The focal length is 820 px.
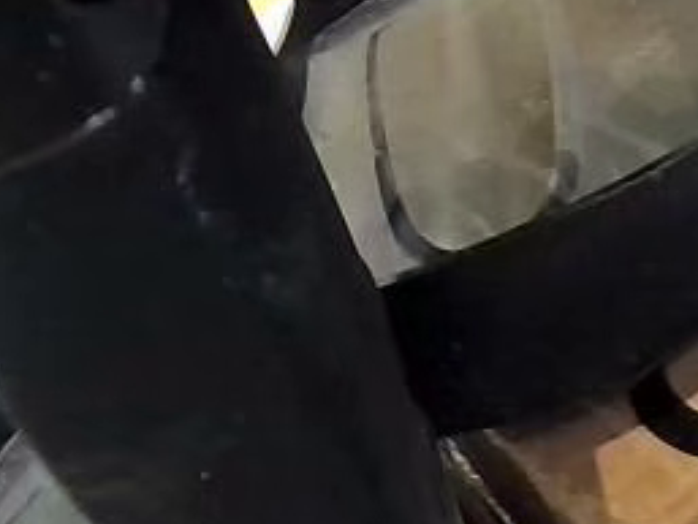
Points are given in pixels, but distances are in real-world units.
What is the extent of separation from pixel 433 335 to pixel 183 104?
6.6cm

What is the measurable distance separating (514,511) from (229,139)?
0.108 m

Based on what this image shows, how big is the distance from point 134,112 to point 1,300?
1.8 cm

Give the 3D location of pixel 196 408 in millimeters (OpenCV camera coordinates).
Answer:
(-13, 12, 68)

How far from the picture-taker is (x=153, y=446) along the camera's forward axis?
70 millimetres

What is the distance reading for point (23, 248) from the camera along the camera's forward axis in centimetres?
5.8

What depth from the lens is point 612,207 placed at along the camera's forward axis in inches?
4.37

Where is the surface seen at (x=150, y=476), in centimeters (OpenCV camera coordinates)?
(-1.7, 1.8, 7.2)

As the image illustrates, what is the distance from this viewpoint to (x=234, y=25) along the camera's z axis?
0.062 m

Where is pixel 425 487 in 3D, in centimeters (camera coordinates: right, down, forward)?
(0.7, 2.1, 8.1)

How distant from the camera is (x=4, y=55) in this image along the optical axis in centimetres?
5.1

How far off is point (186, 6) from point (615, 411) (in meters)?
0.103

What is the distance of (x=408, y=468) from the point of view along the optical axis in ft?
0.259

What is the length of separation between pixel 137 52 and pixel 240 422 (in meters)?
0.031

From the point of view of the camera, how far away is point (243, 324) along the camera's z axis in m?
0.065

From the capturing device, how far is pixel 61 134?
0.054 m

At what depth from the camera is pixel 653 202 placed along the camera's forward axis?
0.369ft
